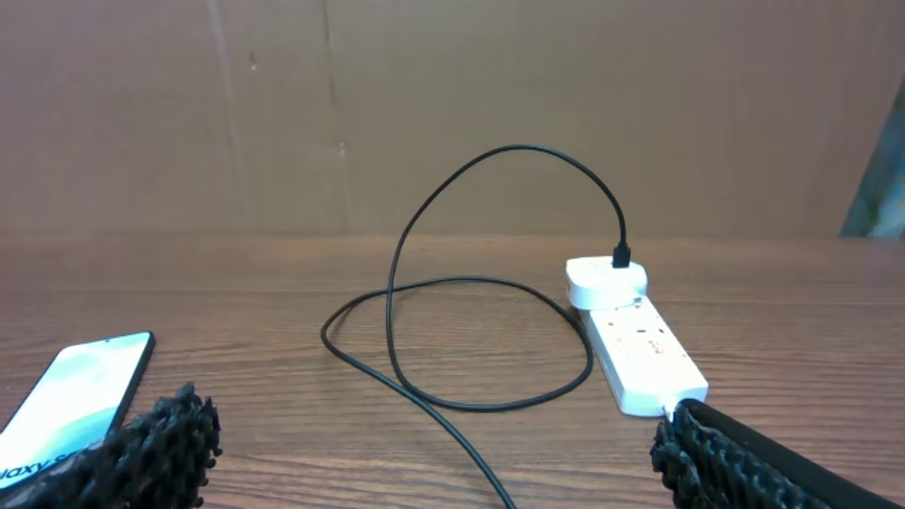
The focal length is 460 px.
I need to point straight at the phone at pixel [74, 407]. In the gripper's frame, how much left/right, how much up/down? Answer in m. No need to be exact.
The in-plane displacement from the gripper axis to the phone at pixel [74, 407] amounts to 0.28 meters to the left and 0.18 meters down.

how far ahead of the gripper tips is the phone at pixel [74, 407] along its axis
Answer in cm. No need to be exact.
19 centimeters ahead.

